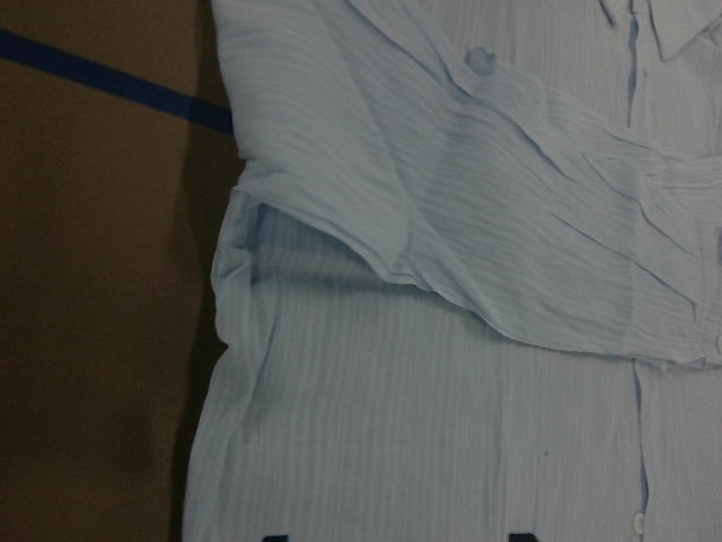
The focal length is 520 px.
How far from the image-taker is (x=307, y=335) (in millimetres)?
215

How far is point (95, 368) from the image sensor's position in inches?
6.90

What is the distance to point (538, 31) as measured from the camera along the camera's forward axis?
322 mm

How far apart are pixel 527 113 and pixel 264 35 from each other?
0.17 m

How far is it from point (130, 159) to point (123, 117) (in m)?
0.01

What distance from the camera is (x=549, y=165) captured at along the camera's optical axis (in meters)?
0.31

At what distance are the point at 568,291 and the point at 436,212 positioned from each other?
0.334 ft

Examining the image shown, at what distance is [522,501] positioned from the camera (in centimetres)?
26.6

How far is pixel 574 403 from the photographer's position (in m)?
0.30

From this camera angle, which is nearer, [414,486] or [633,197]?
[414,486]

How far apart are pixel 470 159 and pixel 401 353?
0.11 m

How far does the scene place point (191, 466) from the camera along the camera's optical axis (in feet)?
0.60

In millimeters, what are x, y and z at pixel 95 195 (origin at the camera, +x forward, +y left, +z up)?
(182, 92, 27)

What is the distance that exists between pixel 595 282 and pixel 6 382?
0.29 m

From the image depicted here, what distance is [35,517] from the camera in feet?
0.53

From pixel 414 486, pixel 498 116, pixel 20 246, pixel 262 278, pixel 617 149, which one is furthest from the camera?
pixel 617 149

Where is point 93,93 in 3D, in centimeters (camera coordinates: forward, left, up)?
(18.5, 9.5, 6.4)

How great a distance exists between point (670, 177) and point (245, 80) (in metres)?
0.33

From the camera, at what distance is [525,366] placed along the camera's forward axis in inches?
11.03

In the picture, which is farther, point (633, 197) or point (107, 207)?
point (633, 197)

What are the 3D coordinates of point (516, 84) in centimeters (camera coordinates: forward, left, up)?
(30.3, -8.9, 10.9)

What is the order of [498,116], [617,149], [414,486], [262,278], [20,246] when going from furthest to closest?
[617,149], [498,116], [414,486], [262,278], [20,246]

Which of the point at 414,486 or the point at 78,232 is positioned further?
the point at 414,486
